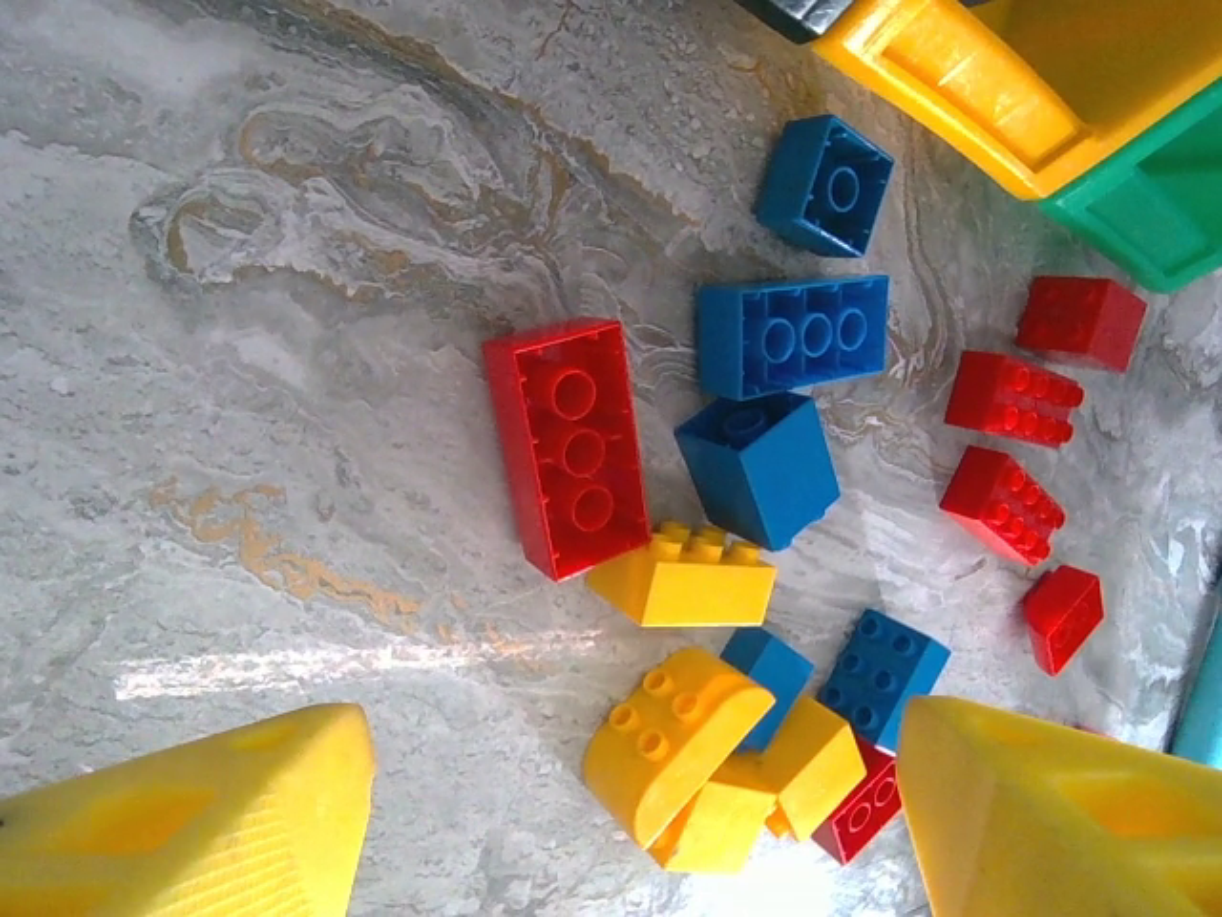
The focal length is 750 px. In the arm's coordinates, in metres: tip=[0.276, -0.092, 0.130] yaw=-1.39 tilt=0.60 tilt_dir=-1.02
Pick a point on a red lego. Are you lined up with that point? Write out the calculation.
Red lego: at (558, 381)
Where the gripper would land if lowered straight down: (378, 503)
Gap right in the image ≈ 0.042 m
Gap up in the image ≈ 0.031 m
Image right, in the arm's axes = (cos(yaw), sin(yaw)) = (cos(-1.39), sin(-1.39)) = (0.180, -0.984)
Image up, in the arm's axes = (-sin(yaw), cos(yaw)) = (0.984, 0.180)
Move = gap right × image right + gap up × image up = 0.042 × (0.180, -0.984) + 0.031 × (0.984, 0.180) = (0.038, -0.036) m
Goal = tip + move = (0.276, -0.092) + (0.038, -0.036) = (0.314, -0.128) m
Distance to move = √(0.038² + (-0.036)²) = 0.052 m
Lined up (within 0.02 m)? 0.052 ≥ 0.02, so no
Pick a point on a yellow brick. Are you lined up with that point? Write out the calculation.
Yellow brick: at (690, 577)
Where the gripper would land if lowered straight down: (378, 503)
Gap right in the image ≈ 0.078 m
Gap up in the image ≈ -0.028 m
Image right, in the arm's axes = (cos(yaw), sin(yaw)) = (cos(-1.39), sin(-1.39)) = (0.180, -0.984)
Image up, in the arm's axes = (-sin(yaw), cos(yaw)) = (0.984, 0.180)
Move = gap right × image right + gap up × image up = 0.078 × (0.180, -0.984) + (-0.028) × (0.984, 0.180) = (-0.014, -0.082) m
Goal = tip + move = (0.276, -0.092) + (-0.014, -0.082) = (0.262, -0.174) m
Distance to move = √((-0.014)² + (-0.082)²) = 0.083 m
Lined up (within 0.02 m)? 0.083 ≥ 0.02, so no
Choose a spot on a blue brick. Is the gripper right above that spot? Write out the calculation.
Blue brick: at (825, 182)
Where the gripper would land if lowered straight down: (378, 503)
Gap right in the image ≈ 0.132 m
Gap up in the image ≈ 0.083 m
Image right, in the arm's axes = (cos(yaw), sin(yaw)) = (cos(-1.39), sin(-1.39)) = (0.180, -0.984)
Image up, in the arm's axes = (-sin(yaw), cos(yaw)) = (0.984, 0.180)
Move = gap right × image right + gap up × image up = 0.132 × (0.180, -0.984) + 0.083 × (0.984, 0.180) = (0.105, -0.115) m
Goal = tip + move = (0.276, -0.092) + (0.105, -0.115) = (0.381, -0.207) m
Distance to move = √(0.105² + (-0.115)²) = 0.156 m
Lined up (within 0.02 m)? 0.156 ≥ 0.02, so no
